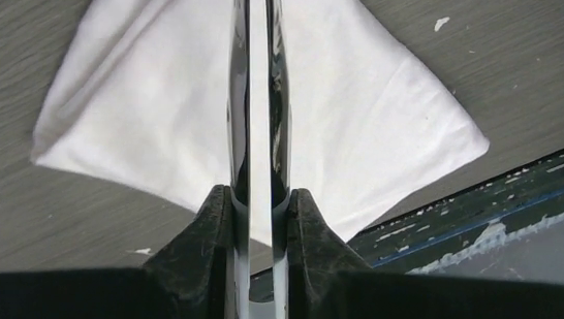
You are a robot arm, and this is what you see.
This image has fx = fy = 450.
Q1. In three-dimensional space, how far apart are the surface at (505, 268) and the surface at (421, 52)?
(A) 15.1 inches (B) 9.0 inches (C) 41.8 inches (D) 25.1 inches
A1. (A)

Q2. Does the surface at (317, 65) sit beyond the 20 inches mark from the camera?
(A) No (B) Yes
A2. (A)

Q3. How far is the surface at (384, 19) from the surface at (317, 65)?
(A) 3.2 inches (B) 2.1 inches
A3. (B)

